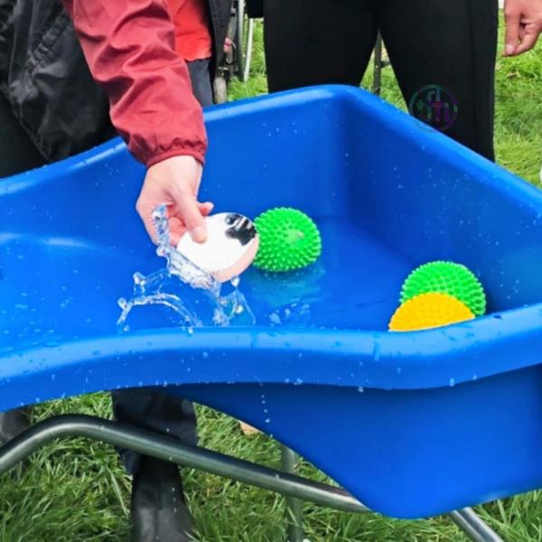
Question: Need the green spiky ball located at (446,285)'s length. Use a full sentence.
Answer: The estimate for the length of the green spiky ball located at (446,285) is 9 centimetres.

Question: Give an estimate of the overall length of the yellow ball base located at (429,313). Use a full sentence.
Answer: The longest measurement of the yellow ball base located at (429,313) is around 9 centimetres.

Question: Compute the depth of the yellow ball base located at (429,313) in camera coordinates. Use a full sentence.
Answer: The yellow ball base located at (429,313) lies at roughly 167 centimetres from the camera.

